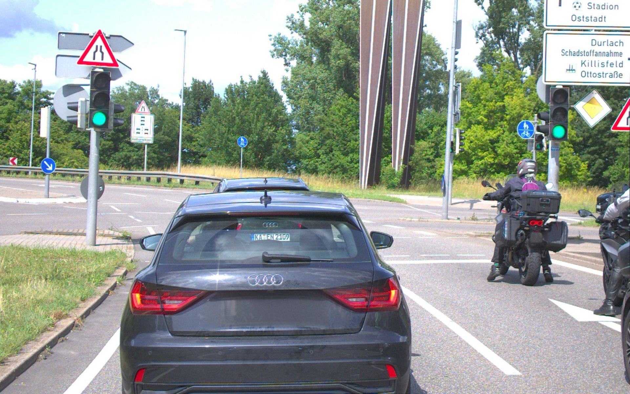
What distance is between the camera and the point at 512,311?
41.1 ft

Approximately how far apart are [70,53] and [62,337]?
12.8 metres

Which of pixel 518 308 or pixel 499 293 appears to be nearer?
pixel 518 308

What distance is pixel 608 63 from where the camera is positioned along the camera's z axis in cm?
2334

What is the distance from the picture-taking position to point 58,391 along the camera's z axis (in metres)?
7.98

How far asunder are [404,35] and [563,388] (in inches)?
2240

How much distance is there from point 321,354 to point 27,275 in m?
9.48

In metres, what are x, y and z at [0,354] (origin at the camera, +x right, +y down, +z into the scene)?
(-2.36, 1.21, 8.51)

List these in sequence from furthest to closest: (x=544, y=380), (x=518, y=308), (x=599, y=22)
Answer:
(x=599, y=22), (x=518, y=308), (x=544, y=380)

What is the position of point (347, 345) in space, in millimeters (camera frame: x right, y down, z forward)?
(189, 834, 6182)

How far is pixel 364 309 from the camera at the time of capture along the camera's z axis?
20.5ft

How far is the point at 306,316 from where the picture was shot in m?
6.32

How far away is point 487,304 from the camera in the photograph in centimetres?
1314

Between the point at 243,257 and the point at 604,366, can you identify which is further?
the point at 604,366

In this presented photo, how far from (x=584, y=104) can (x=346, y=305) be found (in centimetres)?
1861

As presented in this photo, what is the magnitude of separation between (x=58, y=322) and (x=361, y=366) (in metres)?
5.15

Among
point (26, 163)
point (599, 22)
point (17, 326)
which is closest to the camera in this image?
point (17, 326)

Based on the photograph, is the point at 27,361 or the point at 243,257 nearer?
the point at 243,257

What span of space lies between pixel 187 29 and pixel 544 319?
49.8m

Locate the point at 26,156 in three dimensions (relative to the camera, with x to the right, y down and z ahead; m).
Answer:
(-19.41, -2.49, 76.28)

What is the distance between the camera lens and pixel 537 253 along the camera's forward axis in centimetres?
1505

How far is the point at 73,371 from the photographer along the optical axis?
8762mm

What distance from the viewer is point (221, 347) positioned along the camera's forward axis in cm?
603
